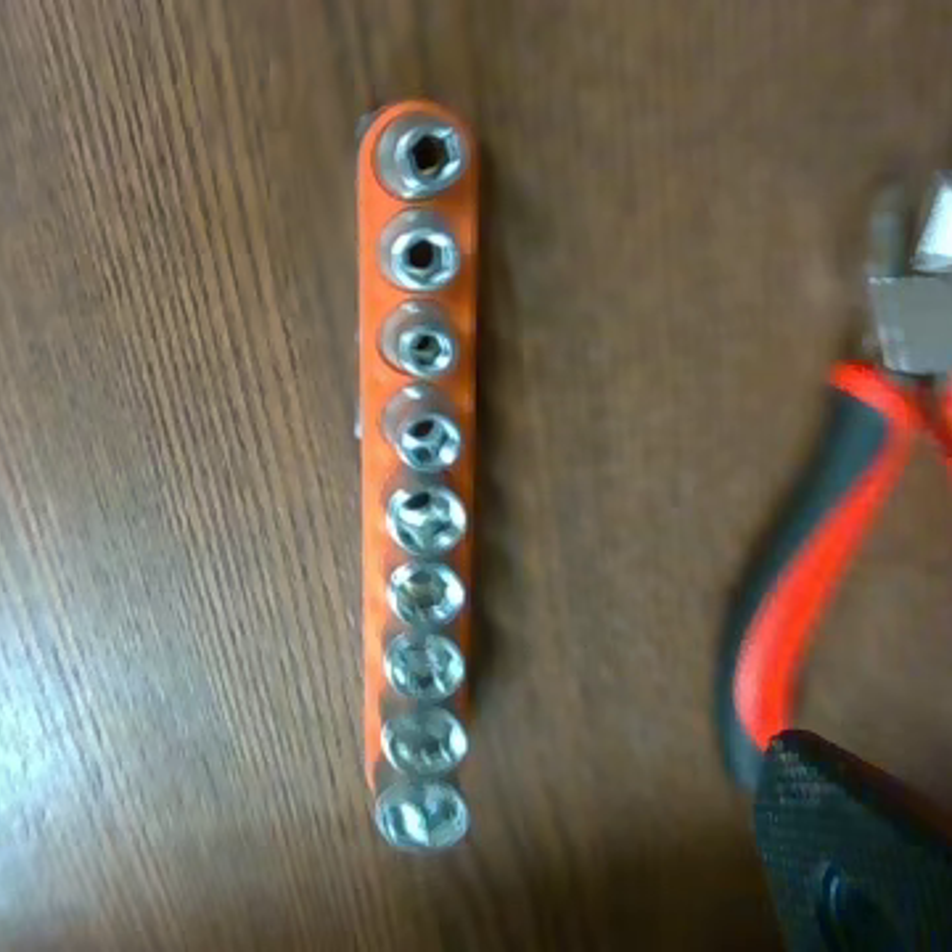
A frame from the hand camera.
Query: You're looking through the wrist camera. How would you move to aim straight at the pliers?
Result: Right: 96 mm; up: 24 mm
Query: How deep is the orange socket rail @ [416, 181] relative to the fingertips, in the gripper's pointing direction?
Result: 51 mm
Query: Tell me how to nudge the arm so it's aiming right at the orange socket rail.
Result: Right: 9 mm; up: 57 mm
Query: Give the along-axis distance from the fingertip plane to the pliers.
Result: 62 mm
